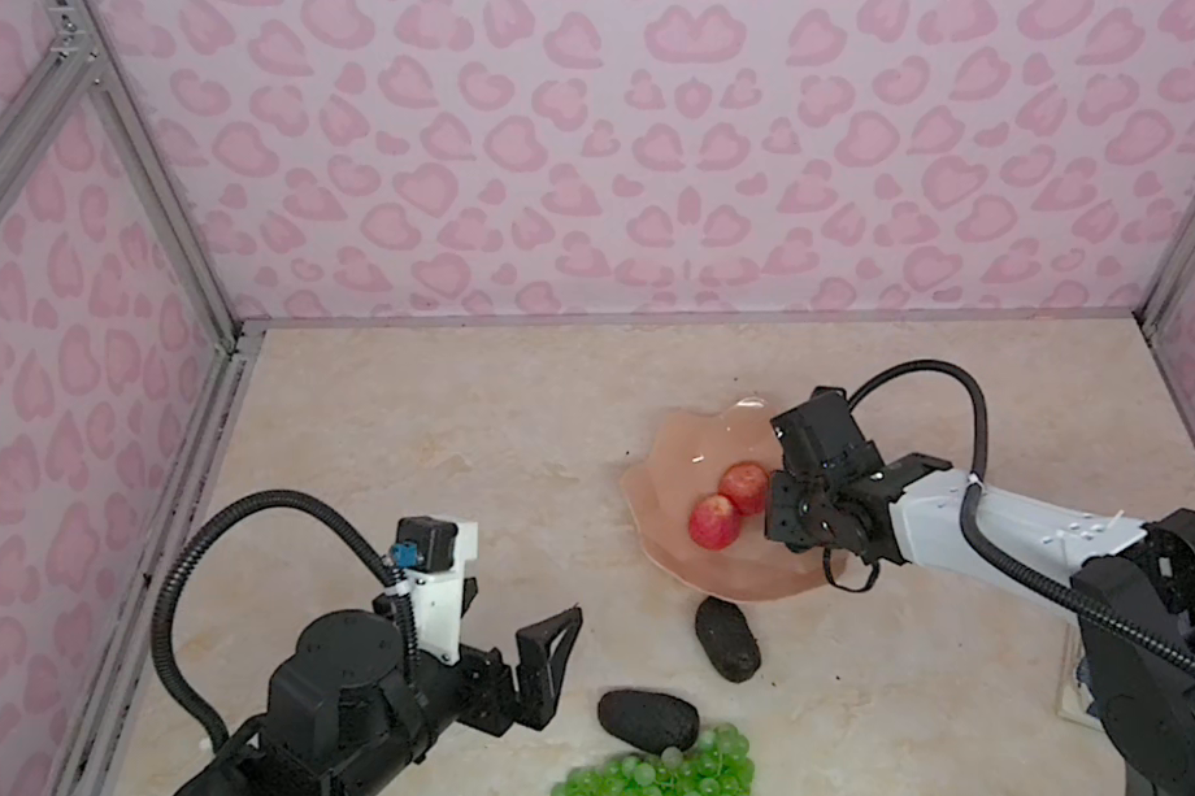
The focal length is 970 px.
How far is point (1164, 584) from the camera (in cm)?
56.2
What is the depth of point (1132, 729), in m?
0.536
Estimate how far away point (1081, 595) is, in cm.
52.7
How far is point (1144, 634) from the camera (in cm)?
46.5
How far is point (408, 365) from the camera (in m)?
1.206
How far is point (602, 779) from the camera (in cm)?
84.2
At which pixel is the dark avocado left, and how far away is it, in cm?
(652, 722), 85.6 cm
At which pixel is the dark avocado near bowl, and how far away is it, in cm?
(722, 630), 91.4 cm
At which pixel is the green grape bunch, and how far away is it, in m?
(707, 779), 0.812 m
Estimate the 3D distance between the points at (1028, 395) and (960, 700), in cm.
41.7
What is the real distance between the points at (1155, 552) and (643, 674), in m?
0.509
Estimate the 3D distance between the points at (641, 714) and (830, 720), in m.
0.183
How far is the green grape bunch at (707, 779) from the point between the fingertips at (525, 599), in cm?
23.6
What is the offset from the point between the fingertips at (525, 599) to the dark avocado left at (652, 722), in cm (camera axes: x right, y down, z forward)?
9.7, 13.5, 13.1
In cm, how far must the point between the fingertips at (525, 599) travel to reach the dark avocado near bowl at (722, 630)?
25.9
